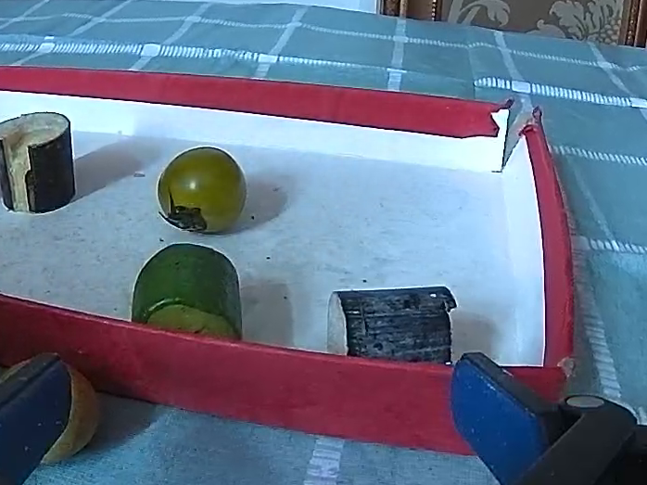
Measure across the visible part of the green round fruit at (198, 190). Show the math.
Physical size ≈ 3.4 cm
Edges: (158, 190), (246, 190)
Apparent size = 246 - 158 = 88 px
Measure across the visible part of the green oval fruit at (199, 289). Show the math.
Physical size ≈ 3.1 cm
Edges: (136, 280), (239, 295)
Apparent size = sqrt((239 - 136)^2 + (295 - 280)^2) = 104 px
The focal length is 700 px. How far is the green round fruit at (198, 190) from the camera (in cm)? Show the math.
Depth = focal length * physical size / apparent size = 700 * 3.4 / 88 = 27.0 cm
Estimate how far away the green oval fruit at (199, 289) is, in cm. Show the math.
Depth = focal length * physical size / apparent size = 700 * 3.1 / 104 = 20.9 cm
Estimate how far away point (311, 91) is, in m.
0.33
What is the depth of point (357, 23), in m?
0.57
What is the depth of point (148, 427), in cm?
18.5
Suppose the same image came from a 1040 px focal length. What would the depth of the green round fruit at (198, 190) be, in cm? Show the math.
Depth = focal length * physical size / apparent size = 1040 * 3.4 / 88 = 40.2 cm
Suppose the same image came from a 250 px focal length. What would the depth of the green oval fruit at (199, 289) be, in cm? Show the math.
Depth = focal length * physical size / apparent size = 250 * 3.1 / 104 = 7.5 cm
